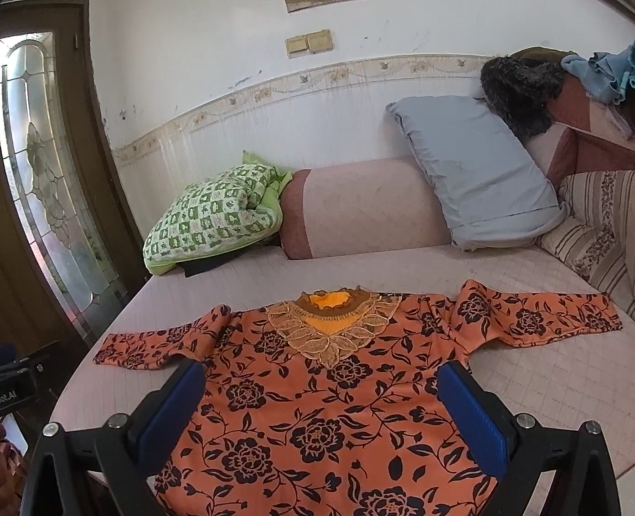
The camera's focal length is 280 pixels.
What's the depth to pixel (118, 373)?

Its depth is about 50.2 cm.

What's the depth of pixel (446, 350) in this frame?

The depth is 40.7 cm.

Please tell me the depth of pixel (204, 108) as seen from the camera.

About 101.2 cm from the camera.

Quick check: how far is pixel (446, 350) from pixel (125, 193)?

Close to 149.5 cm.

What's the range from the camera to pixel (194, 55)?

Roughly 89.6 cm from the viewpoint.

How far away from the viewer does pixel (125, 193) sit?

116.4 cm, roughly.

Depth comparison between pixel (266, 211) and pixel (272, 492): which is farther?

Pixel (266, 211) sits farther back.

